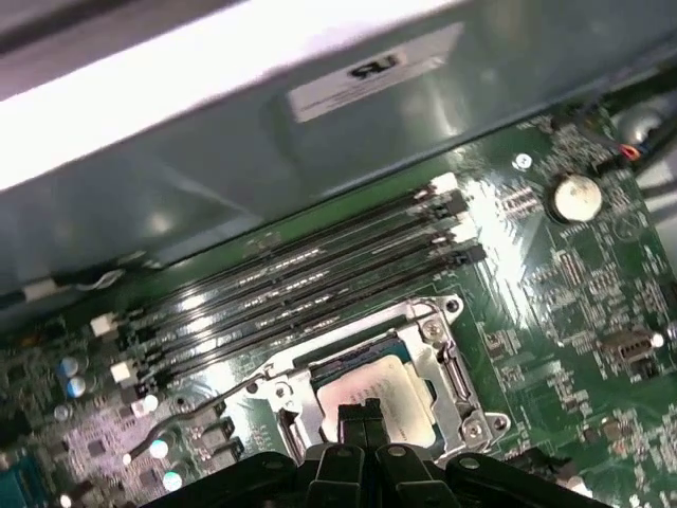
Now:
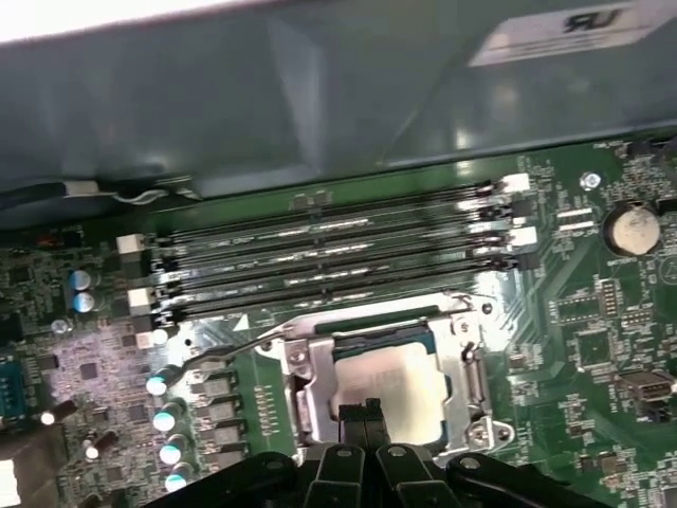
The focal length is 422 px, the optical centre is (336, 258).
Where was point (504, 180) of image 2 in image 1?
[432, 183]
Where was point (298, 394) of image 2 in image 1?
[291, 428]
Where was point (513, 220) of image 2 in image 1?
[451, 219]
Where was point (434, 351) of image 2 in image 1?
[409, 359]
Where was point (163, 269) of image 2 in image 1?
[138, 340]
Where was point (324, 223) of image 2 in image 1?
[278, 263]
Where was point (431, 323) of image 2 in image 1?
[400, 333]
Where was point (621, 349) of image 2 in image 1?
[596, 315]
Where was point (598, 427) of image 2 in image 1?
[592, 396]
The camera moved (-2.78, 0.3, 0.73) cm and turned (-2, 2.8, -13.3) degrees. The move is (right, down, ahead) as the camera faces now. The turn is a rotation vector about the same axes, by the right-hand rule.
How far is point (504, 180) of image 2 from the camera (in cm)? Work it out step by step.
Match in image 1: (432, 183)
Lens distortion: small
Corrected for the turn = (432, 183) rotated by (2, -2.8, 13.3) degrees = (427, 190)
Parallax in x = 427 - 504 = -77 px
Pixels from centre = 427 - 336 = 91 px
Depth = (focal length · move right - pixels from centre · move ahead) / parallax = (422 · (-2.78) - 91 · 0.73) / (-77) = (-1173.16 - 66.43) / (-77) = -1239.59 / (-77) = 16.1 cm
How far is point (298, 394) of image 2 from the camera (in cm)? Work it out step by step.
Match in image 1: (291, 428)
Lens distortion: small
Corrected for the turn = (291, 428) rotated by (2, -2.8, 13.3) degrees = (235, 395)
Parallax in x = 235 - 298 = -63 px
Pixels from centre = 235 - 336 = -101 px
Depth = (focal length · move right - pixels from centre · move ahead) / parallax = (422 · (-2.78) - (-101) · 0.73) / (-63) = (-1173.16 - (-73.73)) / (-63) = -1099.43 / (-63) = 17.5 cm
